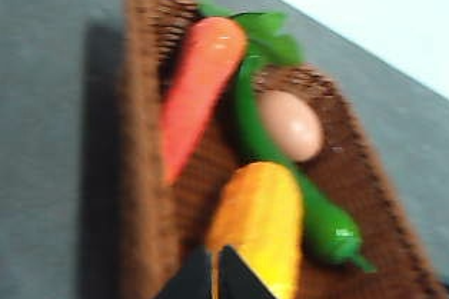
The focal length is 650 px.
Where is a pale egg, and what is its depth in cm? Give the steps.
Location: (289, 125)
Opposite edges: (265, 91), (316, 153)
Size in pixels = √((316 − 265)² + (153 − 91)²) = 80 px
Real size ≈ 5.7 cm
Depth = focal length × real size ÷ size in pixels = 650 × 5.7 ÷ 80 = 46.3 cm
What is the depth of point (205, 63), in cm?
40.0
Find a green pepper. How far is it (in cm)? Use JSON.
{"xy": [318, 215], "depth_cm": 38.9}
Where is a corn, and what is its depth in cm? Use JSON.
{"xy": [258, 223], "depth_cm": 30.9}
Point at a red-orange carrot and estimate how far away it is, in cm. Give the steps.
Location: (198, 93)
Opposite edges: (171, 88), (213, 109)
Size in pixels = √((213 − 171)² + (109 − 88)²) = 47 px
Real size ≈ 2.9 cm
Depth = focal length × real size ÷ size in pixels = 650 × 2.9 ÷ 47 = 40.1 cm
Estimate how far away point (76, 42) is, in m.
0.45
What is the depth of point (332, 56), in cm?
78.4
